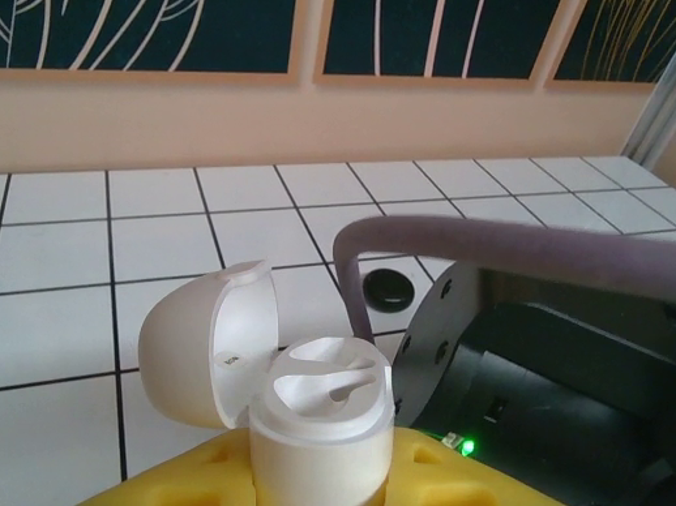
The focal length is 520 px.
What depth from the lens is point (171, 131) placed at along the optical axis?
1.932 feet

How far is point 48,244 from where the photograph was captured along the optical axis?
0.463m

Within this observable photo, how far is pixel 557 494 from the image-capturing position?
0.434 ft

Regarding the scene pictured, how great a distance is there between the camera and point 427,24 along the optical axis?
63.1cm

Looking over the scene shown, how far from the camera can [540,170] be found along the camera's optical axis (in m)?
0.778

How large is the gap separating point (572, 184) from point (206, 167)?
50.8cm

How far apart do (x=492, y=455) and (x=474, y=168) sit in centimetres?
65.2

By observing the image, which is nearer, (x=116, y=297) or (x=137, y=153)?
(x=116, y=297)

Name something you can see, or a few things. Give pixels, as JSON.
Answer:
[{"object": "white charging case", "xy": [319, 407]}]

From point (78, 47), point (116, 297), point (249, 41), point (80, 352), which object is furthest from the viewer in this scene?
point (249, 41)

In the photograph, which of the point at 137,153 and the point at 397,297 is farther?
the point at 137,153

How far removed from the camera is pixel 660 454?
12.5 centimetres

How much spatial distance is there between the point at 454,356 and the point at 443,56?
61.3cm

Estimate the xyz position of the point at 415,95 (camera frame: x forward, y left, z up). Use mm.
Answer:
(684, -99, 203)

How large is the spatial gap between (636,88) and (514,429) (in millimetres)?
865

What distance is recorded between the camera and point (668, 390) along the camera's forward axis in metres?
0.120

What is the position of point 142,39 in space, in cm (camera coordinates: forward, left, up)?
(52.0, 19.9, 21.7)

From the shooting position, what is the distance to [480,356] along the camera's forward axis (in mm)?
126
